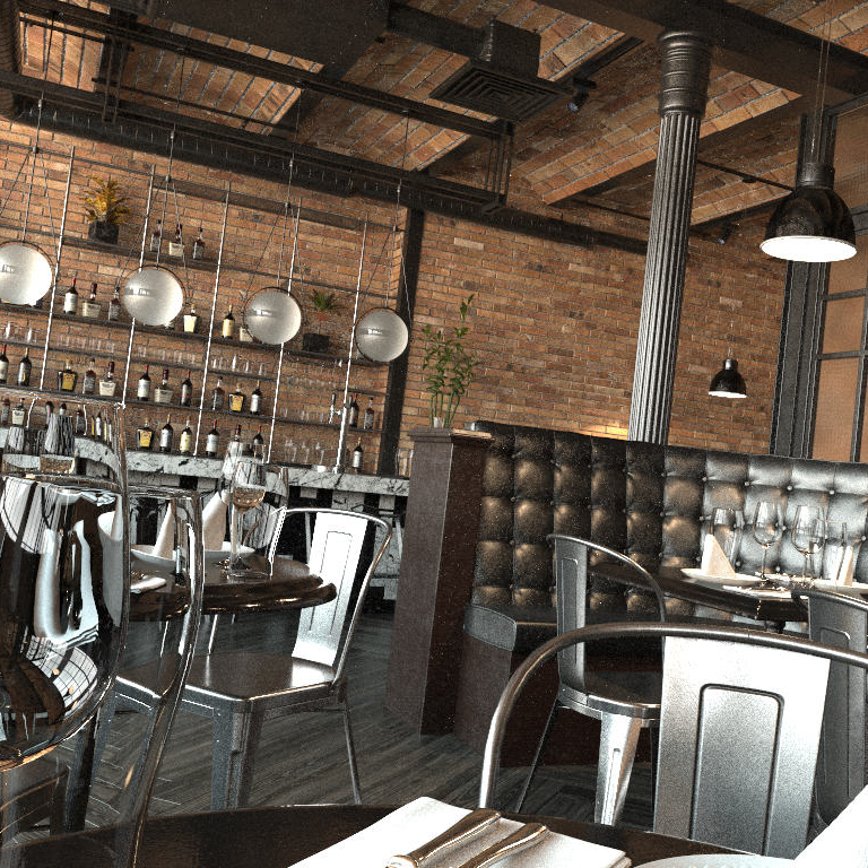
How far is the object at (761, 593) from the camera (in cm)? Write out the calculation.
Edge pixels: (724, 590), (791, 592)
Actual span ≈ 18.0 cm
Span in pixels = √((791 - 724)² + (592 - 590)²) = 67 px
Focal length ≈ 1000 px
Depth = focal length · actual span / span in pixels = 1000 · 18.0 / 67 = 268.7 cm
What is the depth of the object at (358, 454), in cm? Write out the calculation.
Edge pixels: (357, 441), (357, 473)
Actual span ≈ 27.3 cm
Span in pixels = 473 - 441 = 32 px
Depth = focal length · actual span / span in pixels = 1000 · 27.3 / 32 = 853.1 cm
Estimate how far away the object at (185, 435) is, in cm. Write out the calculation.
Edge pixels: (186, 420), (186, 455)
Actual span ≈ 27.7 cm
Span in pixels = 455 - 420 = 35 px
Depth = focal length · actual span / span in pixels = 1000 · 27.7 / 35 = 791.4 cm
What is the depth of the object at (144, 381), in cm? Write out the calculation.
Edge pixels: (148, 366), (144, 401)
Actual span ≈ 27.0 cm
Span in pixels = √((148 - 144)² + (401 - 366)²) = 35 px
Depth = focal length · actual span / span in pixels = 1000 · 27.0 / 35 = 771.4 cm
